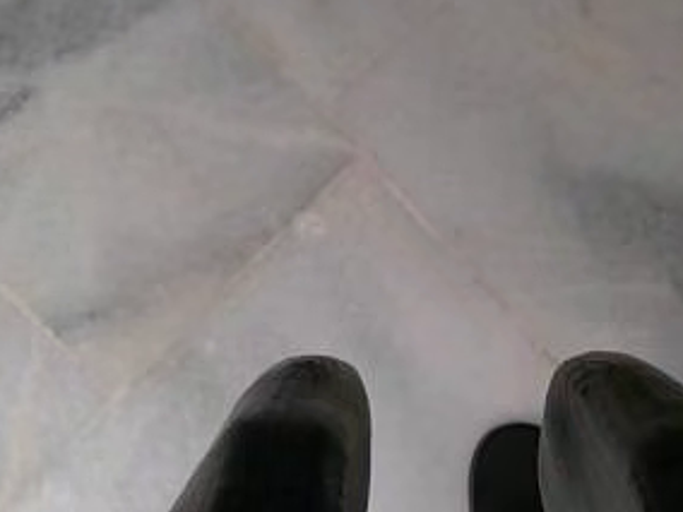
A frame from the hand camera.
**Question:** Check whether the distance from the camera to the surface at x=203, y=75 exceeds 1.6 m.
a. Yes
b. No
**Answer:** b. No

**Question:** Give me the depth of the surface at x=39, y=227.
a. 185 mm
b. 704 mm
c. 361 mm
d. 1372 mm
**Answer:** b. 704 mm

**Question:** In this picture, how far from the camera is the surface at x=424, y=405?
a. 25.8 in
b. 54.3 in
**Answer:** a. 25.8 in

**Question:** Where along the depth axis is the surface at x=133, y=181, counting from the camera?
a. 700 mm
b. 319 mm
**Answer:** a. 700 mm

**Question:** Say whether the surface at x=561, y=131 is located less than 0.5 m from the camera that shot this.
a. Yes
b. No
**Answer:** b. No

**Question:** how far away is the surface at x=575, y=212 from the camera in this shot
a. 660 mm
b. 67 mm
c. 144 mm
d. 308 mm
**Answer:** a. 660 mm

